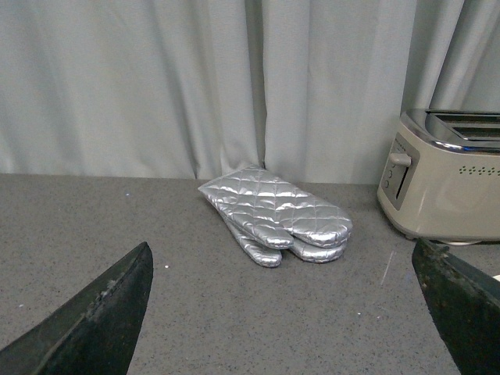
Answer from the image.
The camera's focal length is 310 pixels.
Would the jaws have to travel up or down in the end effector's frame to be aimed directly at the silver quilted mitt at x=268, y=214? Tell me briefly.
The gripper should go down.
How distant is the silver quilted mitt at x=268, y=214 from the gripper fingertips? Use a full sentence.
Right now, the silver quilted mitt at x=268, y=214 is 44.2 centimetres from the gripper tips.
